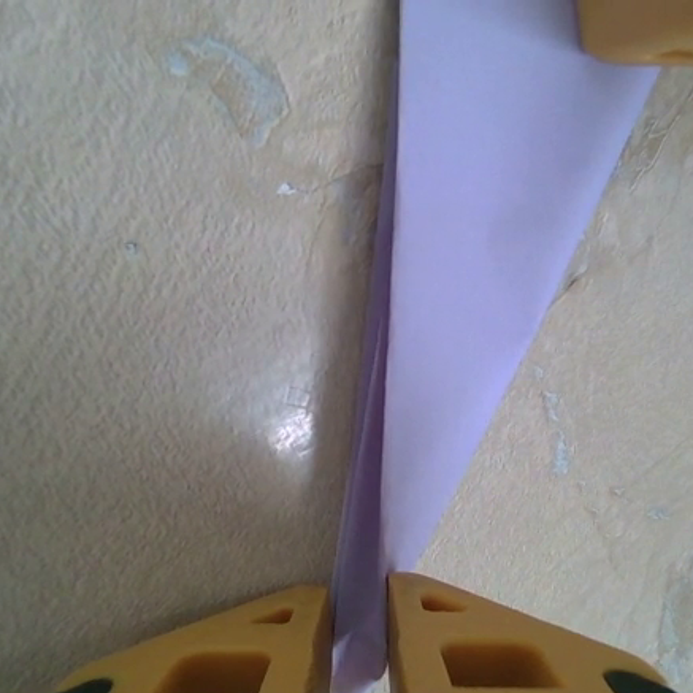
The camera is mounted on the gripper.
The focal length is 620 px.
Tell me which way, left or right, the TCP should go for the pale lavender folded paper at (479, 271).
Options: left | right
right
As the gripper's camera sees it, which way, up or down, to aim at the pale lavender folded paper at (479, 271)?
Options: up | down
up
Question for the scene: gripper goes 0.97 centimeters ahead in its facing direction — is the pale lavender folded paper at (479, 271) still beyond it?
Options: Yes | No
Yes
